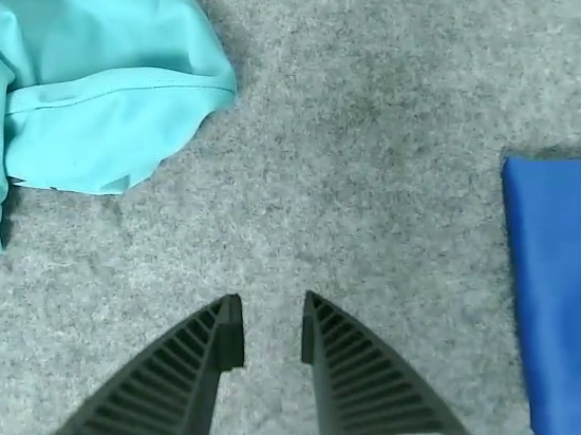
How distant is the spot at pixel column 547, row 193 from the spot at pixel column 188, row 238, in cm? A rough figure will do.
Roughly 17 cm.

How far would I have to move to get from the spot at pixel column 189, row 169 to the spot at pixel column 176, row 215 in a straight line, in cm? A rough figure will do.
Roughly 2 cm.

Distance of the spot at pixel column 424, row 91 from the lens, in cm? A rough figure will do.
Roughly 24 cm.

Measure the straight-line distance from the spot at pixel column 75, row 345 to the spot at pixel column 424, row 91. In cm, please. A rough figure will do.
Roughly 21 cm.

From this vantage point, how far off is the spot at pixel column 547, row 193, in cm? A rough figure will do.
Roughly 23 cm.

